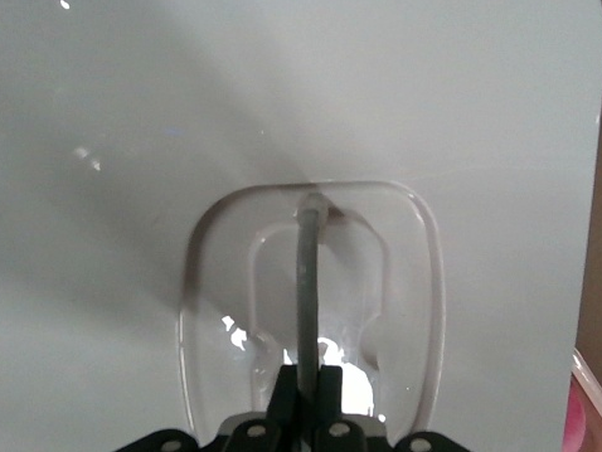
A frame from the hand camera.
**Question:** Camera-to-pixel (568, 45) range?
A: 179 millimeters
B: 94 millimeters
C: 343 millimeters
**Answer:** A

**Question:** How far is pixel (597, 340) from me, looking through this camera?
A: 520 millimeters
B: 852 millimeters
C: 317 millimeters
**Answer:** A

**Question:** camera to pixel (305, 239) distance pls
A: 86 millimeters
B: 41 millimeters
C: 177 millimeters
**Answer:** C

